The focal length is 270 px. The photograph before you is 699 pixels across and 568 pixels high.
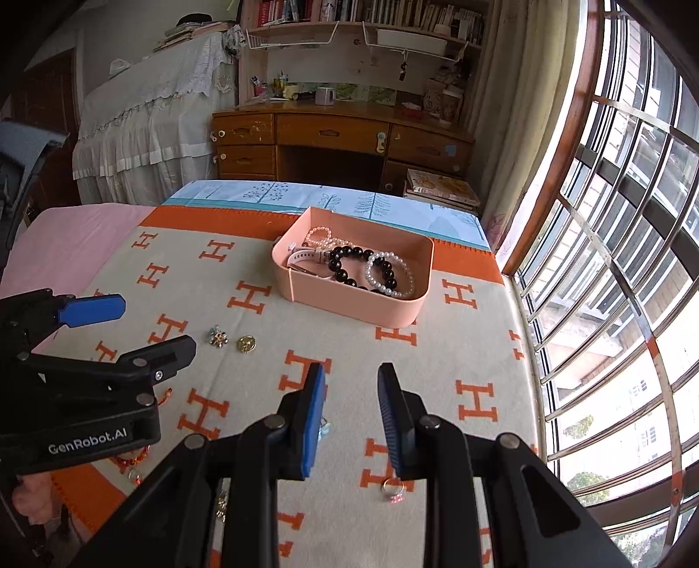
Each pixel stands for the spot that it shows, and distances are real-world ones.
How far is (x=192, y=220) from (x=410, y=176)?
0.716 m

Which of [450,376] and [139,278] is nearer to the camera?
[450,376]

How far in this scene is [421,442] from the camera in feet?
0.239

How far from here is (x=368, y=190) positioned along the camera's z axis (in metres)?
1.460

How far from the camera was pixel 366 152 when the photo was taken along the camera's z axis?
99.3cm

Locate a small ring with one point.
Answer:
(392, 486)

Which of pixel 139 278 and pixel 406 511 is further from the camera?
pixel 139 278

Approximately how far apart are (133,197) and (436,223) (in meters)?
1.711

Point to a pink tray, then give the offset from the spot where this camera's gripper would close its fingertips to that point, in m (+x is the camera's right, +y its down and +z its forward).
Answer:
(350, 306), offset (-0.001, -0.031, 0.153)

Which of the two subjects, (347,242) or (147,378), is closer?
(147,378)

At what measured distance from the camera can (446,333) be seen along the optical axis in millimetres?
292

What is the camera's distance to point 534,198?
1.873ft

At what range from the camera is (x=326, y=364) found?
25.7cm

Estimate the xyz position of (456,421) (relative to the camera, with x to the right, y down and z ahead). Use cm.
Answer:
(10.2, 11.6, 22.4)

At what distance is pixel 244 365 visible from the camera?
246mm

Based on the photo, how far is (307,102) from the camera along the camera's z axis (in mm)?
1058

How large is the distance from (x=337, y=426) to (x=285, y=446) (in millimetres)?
158

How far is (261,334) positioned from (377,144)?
98.6 cm

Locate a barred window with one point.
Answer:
(612, 262)

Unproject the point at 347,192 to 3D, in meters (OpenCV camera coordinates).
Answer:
(-0.005, -0.214, 0.500)
